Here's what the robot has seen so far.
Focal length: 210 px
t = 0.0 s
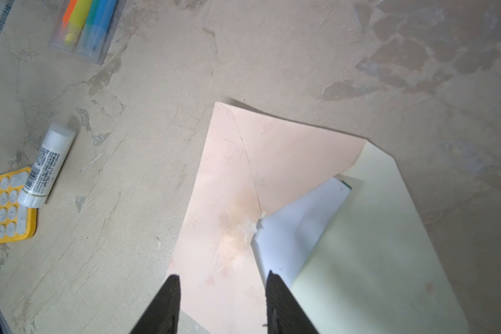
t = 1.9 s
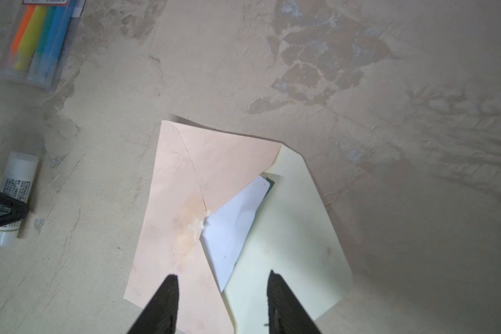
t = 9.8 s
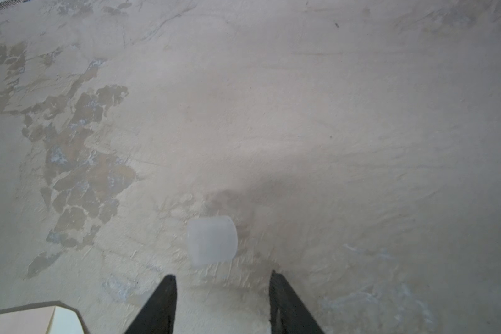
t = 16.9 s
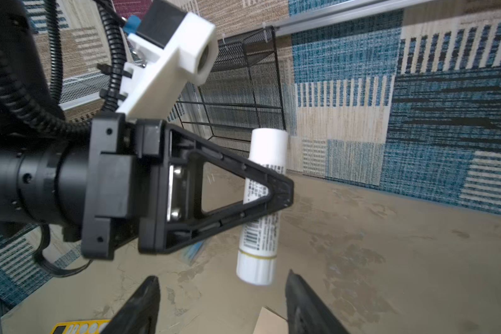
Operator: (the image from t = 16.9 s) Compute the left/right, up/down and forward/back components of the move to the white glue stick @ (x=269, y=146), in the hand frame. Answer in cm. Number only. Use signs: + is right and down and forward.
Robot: +3.0, -4.0, +6.1
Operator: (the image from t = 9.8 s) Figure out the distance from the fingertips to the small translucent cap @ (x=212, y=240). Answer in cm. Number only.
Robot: 5.3
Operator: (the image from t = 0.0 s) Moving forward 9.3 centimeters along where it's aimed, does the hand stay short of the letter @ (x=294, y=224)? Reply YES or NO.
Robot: NO
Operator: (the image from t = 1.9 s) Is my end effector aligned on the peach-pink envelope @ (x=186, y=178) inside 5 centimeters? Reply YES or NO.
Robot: YES
